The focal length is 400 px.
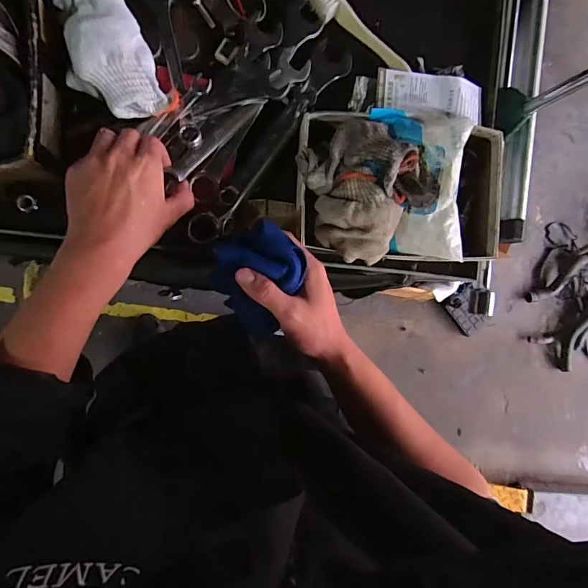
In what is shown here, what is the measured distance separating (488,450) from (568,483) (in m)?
0.340

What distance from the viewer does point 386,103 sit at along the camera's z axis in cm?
45.1

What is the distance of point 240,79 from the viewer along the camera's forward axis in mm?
427

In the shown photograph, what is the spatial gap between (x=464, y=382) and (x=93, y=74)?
1.564m

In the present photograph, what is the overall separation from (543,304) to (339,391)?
148.4 cm

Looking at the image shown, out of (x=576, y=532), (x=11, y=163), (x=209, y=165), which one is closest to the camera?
(x=11, y=163)

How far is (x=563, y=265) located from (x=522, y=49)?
132.0 centimetres

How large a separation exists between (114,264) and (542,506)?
1.767 m

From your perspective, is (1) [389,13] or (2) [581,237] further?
(2) [581,237]

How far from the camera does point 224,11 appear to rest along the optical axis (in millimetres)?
439

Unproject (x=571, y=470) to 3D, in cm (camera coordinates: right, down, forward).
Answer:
(113.4, 72.1, 162.5)

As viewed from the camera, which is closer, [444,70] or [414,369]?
[444,70]

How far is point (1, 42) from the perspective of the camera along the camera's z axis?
1.122 feet

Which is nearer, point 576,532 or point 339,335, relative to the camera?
point 339,335

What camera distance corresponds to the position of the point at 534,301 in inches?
61.02

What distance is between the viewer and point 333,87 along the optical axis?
0.450 meters

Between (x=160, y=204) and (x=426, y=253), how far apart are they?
0.270 metres

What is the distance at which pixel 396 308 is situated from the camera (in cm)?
151.3

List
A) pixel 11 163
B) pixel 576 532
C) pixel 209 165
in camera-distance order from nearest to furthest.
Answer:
pixel 11 163 < pixel 209 165 < pixel 576 532

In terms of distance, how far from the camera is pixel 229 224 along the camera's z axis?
1.404 ft

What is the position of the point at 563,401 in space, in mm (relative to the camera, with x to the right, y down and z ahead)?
(1100, 440, 1618)

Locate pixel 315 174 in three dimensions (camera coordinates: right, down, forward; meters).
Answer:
(0.022, -0.118, 0.396)

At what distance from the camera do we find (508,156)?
0.525 metres
